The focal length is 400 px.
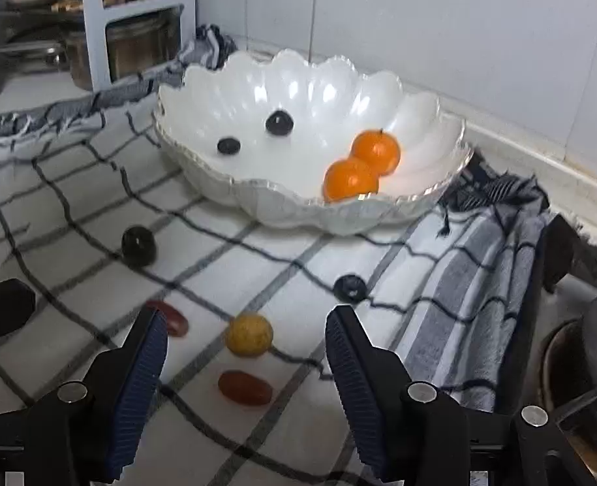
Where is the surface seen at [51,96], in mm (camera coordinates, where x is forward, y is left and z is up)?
(476, 357, 210)

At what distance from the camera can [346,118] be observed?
0.433 meters

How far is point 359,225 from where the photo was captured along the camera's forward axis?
0.894 feet

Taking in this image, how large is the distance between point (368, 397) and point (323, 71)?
1.394 ft

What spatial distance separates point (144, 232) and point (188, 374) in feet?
0.349

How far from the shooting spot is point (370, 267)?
29.0 centimetres

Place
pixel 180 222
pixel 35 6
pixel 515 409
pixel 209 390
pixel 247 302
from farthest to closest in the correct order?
pixel 35 6, pixel 180 222, pixel 247 302, pixel 209 390, pixel 515 409

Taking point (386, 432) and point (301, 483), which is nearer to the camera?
point (386, 432)

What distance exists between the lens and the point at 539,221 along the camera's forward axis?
28.7cm

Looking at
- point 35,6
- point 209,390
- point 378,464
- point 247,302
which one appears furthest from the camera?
point 35,6

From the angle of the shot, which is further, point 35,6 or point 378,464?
point 35,6

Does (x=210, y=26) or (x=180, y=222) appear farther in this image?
(x=210, y=26)

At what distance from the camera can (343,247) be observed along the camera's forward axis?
30.4 cm

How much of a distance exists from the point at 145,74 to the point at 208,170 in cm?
29.8

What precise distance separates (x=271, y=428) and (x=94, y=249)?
183mm

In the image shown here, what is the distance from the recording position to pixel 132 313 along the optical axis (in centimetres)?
23.8

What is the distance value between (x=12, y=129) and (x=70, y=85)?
0.171 m

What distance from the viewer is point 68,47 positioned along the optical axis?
0.457 metres

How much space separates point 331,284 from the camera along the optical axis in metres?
0.277

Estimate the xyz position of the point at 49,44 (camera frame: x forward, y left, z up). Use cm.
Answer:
(48.1, 38.3, 30.7)

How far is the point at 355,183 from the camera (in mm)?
307

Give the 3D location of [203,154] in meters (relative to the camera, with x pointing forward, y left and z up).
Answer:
(0.356, 0.087, 0.081)

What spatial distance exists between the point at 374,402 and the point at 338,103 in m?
0.406
